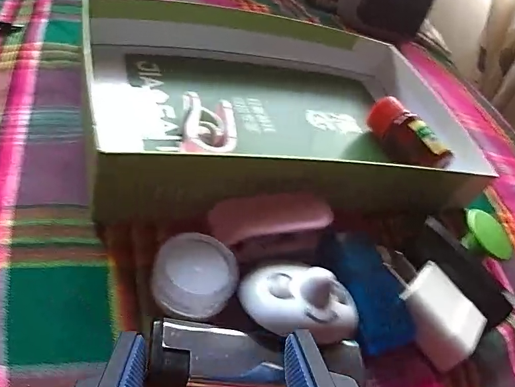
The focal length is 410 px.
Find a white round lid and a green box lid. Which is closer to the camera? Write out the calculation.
White round lid: pixel (193, 273), depth ≈ 13.4 cm
Green box lid: pixel (279, 177), depth ≈ 15.9 cm
Compare the depths: 13.4 < 15.9
Answer: white round lid
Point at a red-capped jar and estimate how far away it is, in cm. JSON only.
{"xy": [409, 129], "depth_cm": 22.0}
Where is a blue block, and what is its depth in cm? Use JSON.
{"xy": [373, 292], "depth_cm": 15.6}
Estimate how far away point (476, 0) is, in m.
0.58
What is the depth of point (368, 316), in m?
0.15
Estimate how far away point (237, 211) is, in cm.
15.2
